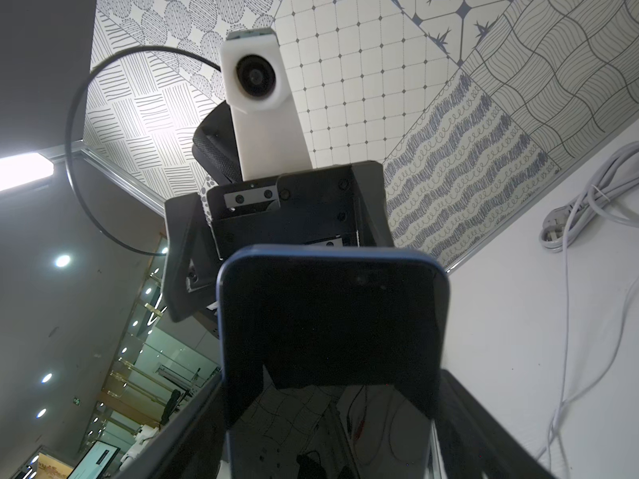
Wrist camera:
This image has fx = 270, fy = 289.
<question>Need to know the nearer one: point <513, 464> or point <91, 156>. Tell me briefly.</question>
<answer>Point <513, 464> is nearer the lens.</answer>
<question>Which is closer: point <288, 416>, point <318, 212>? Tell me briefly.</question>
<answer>Closer: point <288, 416></answer>
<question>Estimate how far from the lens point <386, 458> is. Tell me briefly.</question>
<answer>Point <386, 458> sits about 89 mm away.</answer>
